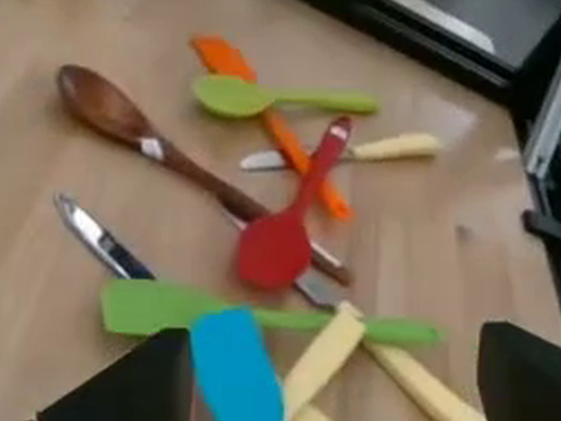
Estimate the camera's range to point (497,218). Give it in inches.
Looks like 23.8 inches.
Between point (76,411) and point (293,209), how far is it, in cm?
I'd say 37.6 centimetres.
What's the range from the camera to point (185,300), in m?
Roughly 0.360 metres from the viewpoint.
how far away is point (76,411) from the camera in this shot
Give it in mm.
Its depth is about 76 millimetres.
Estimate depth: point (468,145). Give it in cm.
67.4 centimetres from the camera.
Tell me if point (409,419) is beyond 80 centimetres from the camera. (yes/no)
no
